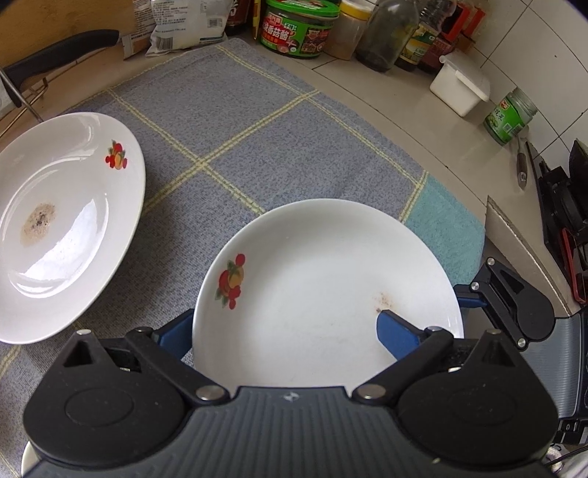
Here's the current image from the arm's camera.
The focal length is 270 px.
As for the surface at [439, 251] and the surface at [153, 303], the farther away is the surface at [439, 251].
The camera sees the surface at [169, 338] at a depth of 10cm.
The surface at [344, 280] has a depth from the camera of 18cm.
Seen from the camera, of the surface at [368, 89] and the surface at [240, 51] the further one is the surface at [368, 89].
The camera is separated from the surface at [343, 15] by 28cm.
